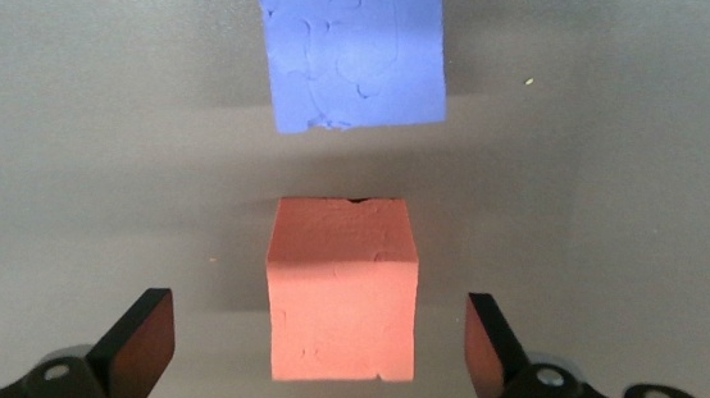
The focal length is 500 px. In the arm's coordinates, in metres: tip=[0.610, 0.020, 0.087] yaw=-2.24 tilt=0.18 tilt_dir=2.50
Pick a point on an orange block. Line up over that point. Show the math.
Orange block: pixel (341, 294)
Going straight down, the gripper lands at: (324, 266)
Offset right in the image ≈ 0.006 m
Offset up in the image ≈ -0.013 m
Image right, in the arm's axes = (cos(yaw), sin(yaw)) = (cos(-2.24), sin(-2.24)) = (-0.620, -0.784)
Image up, in the arm's axes = (-sin(yaw), cos(yaw)) = (0.784, -0.620)
Move = offset right × image right + offset up × image up = 0.006 × (-0.620, -0.784) + (-0.013) × (0.784, -0.620) = (-0.014, 0.003) m
Target = tip + move = (0.610, 0.020) + (-0.014, 0.003) = (0.596, 0.023) m
Distance to move = √((-0.014)² + 0.003²) = 0.014 m
Lined up to begin with (within 0.02 m)? 0.014 < 0.02, so yes
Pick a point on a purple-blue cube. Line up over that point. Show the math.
Purple-blue cube: pixel (354, 41)
Going straight down, the gripper lands at: (324, 266)
Offset right in the image ≈ 0.014 m
Offset up in the image ≈ 0.089 m
Image right, in the arm's axes = (cos(yaw), sin(yaw)) = (cos(-2.24), sin(-2.24)) = (-0.620, -0.784)
Image up, in the arm's axes = (-sin(yaw), cos(yaw)) = (0.784, -0.620)
Move = offset right × image right + offset up × image up = 0.014 × (-0.620, -0.784) + 0.089 × (0.784, -0.620) = (0.061, -0.066) m
Target = tip + move = (0.610, 0.020) + (0.061, -0.066) = (0.671, -0.046) m
Distance to move = √(0.061² + (-0.066)²) = 0.090 m
Lined up to begin with (within 0.02 m)? 0.090 ≥ 0.02, so no
